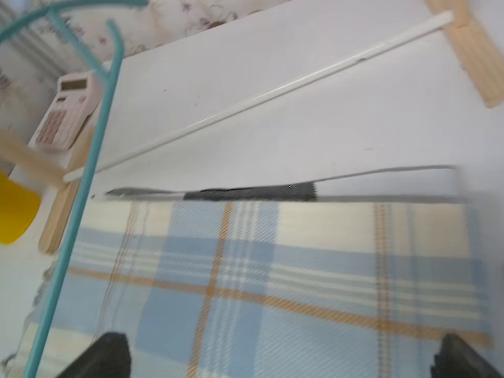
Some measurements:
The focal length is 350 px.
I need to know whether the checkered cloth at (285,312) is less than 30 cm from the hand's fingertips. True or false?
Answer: true
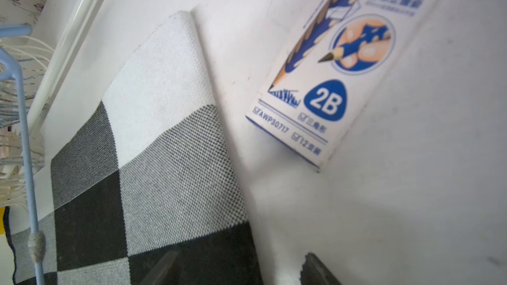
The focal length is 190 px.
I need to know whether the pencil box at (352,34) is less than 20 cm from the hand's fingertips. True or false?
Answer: true
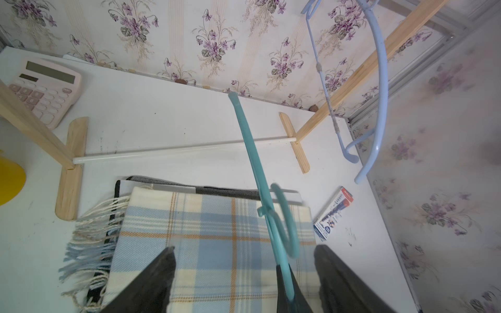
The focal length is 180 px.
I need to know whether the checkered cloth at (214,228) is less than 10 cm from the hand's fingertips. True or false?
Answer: false
